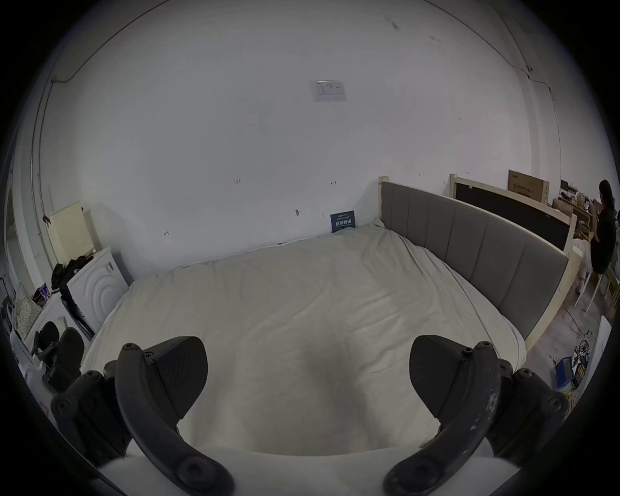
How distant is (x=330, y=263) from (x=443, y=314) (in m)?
0.56

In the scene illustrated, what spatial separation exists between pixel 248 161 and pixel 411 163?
121.0cm

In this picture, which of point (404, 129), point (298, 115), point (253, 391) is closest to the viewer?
point (253, 391)

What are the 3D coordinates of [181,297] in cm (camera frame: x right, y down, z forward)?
(-67.1, 25.7, 78.3)

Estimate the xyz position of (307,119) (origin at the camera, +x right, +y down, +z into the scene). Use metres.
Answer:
(-0.013, -0.805, 0.969)

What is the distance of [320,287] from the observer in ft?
2.43

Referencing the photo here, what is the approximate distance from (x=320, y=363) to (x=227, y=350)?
0.31 meters

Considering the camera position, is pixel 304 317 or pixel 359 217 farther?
pixel 359 217

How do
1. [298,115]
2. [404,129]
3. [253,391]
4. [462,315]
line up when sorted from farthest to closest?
[404,129]
[298,115]
[462,315]
[253,391]

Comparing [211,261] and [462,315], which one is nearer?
[462,315]

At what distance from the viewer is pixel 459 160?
1252 millimetres

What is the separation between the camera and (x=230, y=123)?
0.89m

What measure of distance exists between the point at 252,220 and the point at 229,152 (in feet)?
1.55

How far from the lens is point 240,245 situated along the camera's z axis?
122.8 cm

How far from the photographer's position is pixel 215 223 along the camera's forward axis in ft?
3.70

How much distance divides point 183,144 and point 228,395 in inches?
52.08

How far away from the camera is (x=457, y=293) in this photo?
52.0 cm

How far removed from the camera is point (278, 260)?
1.01 m

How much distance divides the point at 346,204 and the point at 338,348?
3.254 ft

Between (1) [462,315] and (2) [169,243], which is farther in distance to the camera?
(2) [169,243]

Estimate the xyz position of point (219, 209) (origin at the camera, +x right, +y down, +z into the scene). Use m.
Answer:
(-0.600, -0.256, 1.100)

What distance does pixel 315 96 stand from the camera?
2.965 feet

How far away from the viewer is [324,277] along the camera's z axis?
801mm
